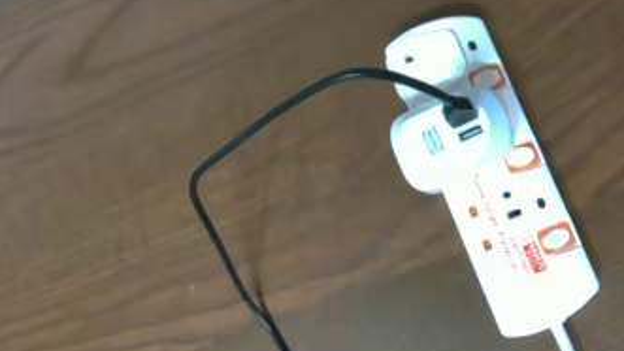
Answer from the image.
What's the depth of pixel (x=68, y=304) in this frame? about 49.4 centimeters
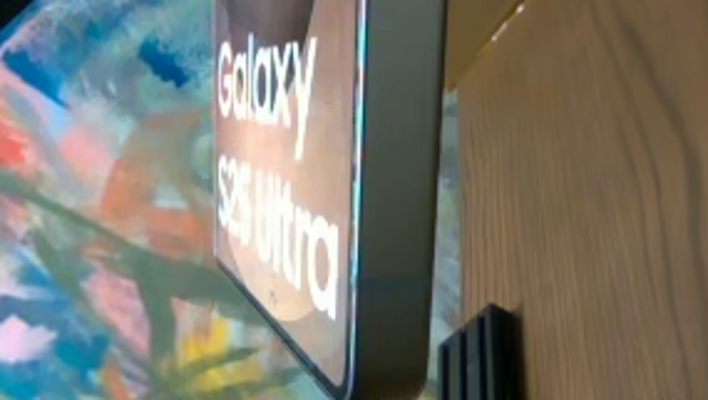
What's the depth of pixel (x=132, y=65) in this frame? about 89.5 centimeters
